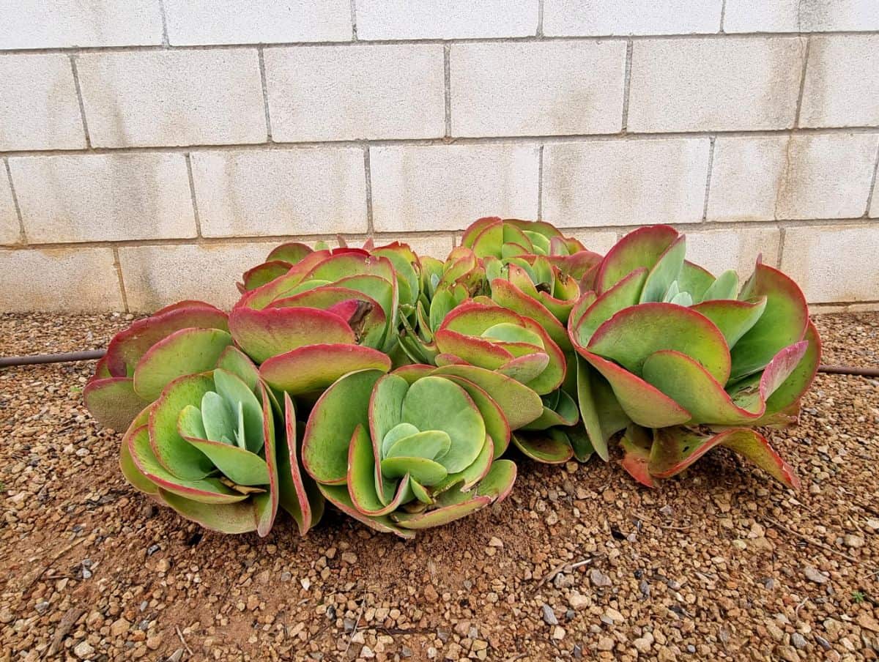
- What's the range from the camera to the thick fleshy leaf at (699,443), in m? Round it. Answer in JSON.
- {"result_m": 1.31}
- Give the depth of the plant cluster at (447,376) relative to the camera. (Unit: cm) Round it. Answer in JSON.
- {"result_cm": 119}
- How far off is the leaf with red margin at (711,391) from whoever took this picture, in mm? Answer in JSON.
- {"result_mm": 1177}
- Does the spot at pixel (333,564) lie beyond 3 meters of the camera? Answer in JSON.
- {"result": false}
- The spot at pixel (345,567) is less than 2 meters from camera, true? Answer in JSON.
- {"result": true}
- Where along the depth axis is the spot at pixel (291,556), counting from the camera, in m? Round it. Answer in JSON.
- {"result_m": 1.24}
